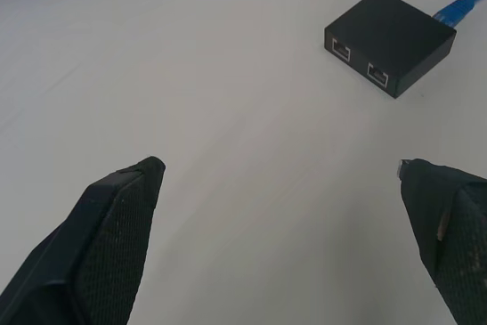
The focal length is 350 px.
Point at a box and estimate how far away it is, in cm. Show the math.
Pixel: (391, 42)
Endpoints: (349, 9), (431, 69)
Size in pixels = √((431 - 349)² + (69 - 9)²) = 102 px
Physical size ≈ 5.9 cm
Distance = focal length × physical size / size in pixels = 350 × 5.9 / 102 = 20.2 cm
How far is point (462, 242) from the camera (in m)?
0.07
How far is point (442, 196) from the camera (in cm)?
7.7
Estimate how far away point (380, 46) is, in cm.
19.4
